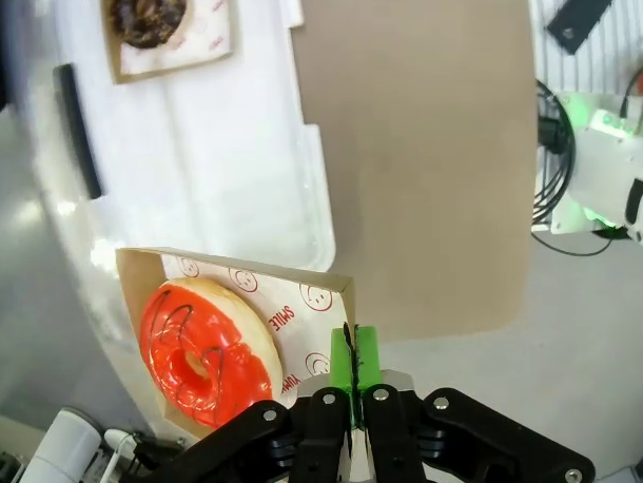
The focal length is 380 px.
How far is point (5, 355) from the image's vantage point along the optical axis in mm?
1994

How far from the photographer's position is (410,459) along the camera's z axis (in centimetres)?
7.6

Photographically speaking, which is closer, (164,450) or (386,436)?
(386,436)

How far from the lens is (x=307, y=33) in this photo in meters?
0.345

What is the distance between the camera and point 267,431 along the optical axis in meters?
0.094

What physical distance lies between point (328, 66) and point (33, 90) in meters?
0.354

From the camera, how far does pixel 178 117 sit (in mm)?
384

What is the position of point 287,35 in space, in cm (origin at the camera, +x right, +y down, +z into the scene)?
(-3.3, -19.6, 32.8)

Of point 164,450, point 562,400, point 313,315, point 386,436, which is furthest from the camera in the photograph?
point 164,450

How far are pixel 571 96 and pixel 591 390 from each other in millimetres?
1546

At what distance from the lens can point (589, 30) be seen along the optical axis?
405mm

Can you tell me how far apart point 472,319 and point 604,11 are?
51.7 cm

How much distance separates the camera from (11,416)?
7.979ft

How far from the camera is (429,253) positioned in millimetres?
452

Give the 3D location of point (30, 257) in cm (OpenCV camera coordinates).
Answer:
(-150.9, 8.3, 158.0)

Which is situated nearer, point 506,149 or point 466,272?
point 506,149

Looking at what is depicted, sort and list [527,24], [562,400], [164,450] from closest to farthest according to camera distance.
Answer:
1. [527,24]
2. [562,400]
3. [164,450]

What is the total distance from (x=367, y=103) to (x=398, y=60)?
56 millimetres

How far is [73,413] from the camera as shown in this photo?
2148mm

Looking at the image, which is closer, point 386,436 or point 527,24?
point 386,436

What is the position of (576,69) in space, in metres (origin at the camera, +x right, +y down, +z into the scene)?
(0.388, -0.263, 0.451)

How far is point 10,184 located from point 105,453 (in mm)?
2073

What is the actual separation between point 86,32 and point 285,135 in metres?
0.268
